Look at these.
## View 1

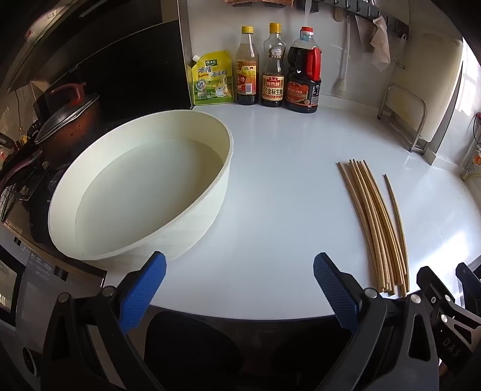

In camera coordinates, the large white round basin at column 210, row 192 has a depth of 6 inches.
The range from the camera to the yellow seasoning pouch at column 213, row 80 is 18 inches.
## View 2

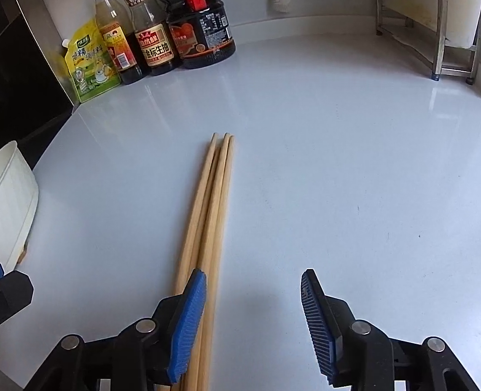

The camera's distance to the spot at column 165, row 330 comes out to 3 inches.
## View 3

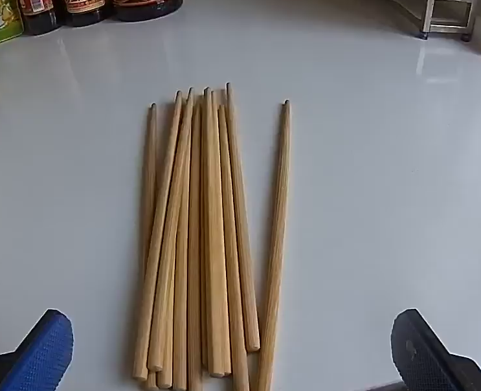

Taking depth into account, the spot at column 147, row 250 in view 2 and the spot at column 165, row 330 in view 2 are 5 inches apart.
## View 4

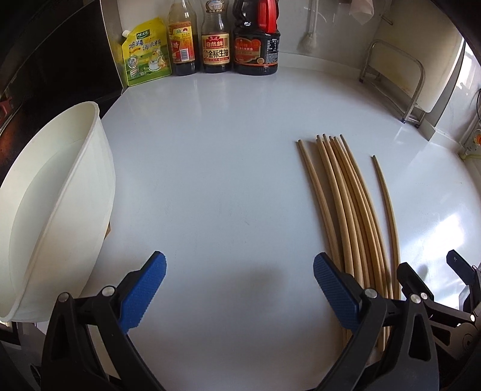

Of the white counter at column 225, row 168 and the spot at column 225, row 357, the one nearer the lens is the spot at column 225, row 357.
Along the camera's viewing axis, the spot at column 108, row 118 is 10 inches out.
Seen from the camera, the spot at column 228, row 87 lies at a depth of 11 inches.
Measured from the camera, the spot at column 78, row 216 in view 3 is 10 inches away.
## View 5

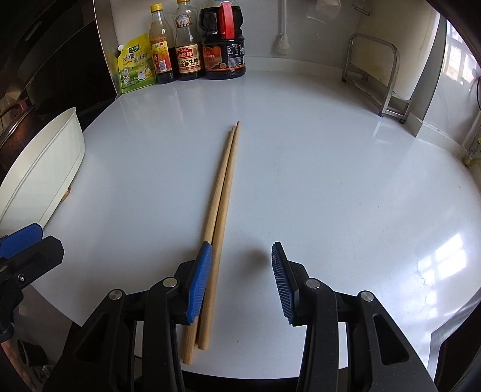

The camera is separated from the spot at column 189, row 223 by 6 inches.
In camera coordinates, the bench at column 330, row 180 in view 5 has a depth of 7 inches.
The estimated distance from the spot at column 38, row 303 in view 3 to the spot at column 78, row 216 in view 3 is 3 inches.
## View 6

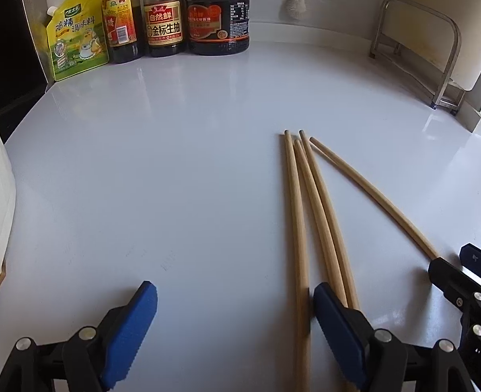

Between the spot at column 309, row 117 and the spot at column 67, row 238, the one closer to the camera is the spot at column 67, row 238.
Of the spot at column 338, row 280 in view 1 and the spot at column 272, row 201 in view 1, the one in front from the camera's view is the spot at column 338, row 280 in view 1.
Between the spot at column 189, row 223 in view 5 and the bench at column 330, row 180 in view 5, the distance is 6 inches.
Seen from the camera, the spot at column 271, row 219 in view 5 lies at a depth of 6 inches.
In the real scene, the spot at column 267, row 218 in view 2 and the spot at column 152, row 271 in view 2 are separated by 4 inches, point to point.
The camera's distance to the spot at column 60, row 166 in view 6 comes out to 7 inches.
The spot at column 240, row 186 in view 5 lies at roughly 7 inches from the camera.
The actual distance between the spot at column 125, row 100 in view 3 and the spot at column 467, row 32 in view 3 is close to 17 inches.
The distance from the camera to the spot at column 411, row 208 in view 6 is 6 inches.
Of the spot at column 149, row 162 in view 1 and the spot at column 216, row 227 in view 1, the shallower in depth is the spot at column 216, row 227 in view 1.
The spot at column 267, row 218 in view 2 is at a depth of 7 inches.
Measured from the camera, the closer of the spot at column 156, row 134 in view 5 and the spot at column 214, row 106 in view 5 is the spot at column 156, row 134 in view 5.
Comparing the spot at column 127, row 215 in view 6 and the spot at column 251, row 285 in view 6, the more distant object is the spot at column 127, row 215 in view 6.
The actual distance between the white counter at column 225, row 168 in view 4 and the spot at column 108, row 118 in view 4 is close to 11 inches.
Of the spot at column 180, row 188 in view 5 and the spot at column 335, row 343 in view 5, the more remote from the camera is the spot at column 180, row 188 in view 5.
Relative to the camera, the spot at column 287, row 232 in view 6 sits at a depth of 6 inches.
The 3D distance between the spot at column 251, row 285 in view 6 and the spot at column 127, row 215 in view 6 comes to 4 inches.
